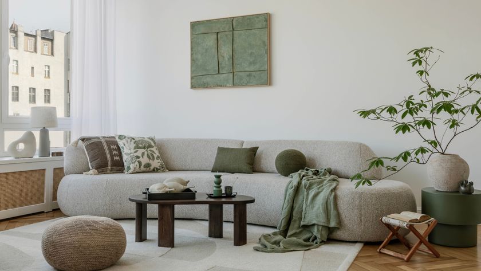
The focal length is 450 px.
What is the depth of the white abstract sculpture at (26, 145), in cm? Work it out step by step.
Opposite edges: (7, 147), (36, 147)
True size ≈ 30.5 cm
Apparent size = 36 - 7 = 29 px
Depth = focal length · true size / apparent size = 450 · 30.5 / 29 = 473.3 cm
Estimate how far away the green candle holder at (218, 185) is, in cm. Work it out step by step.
Opposite edges: (218, 174), (217, 196)
True size ≈ 18.0 cm
Apparent size = √((218 - 217)² + (196 - 174)²) = 22 px
Depth = focal length · true size / apparent size = 450 · 18.0 / 22 = 368.2 cm
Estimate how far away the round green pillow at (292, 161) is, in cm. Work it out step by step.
Opposite edges: (274, 163), (306, 163)
True size ≈ 30.7 cm
Apparent size = 306 - 274 = 32 px
Depth = focal length · true size / apparent size = 450 · 30.7 / 32 = 431.7 cm
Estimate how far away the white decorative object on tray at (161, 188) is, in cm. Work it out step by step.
Opposite edges: (148, 189), (174, 189)
True size ≈ 20.5 cm
Apparent size = 174 - 148 = 26 px
Depth = focal length · true size / apparent size = 450 · 20.5 / 26 = 354.8 cm
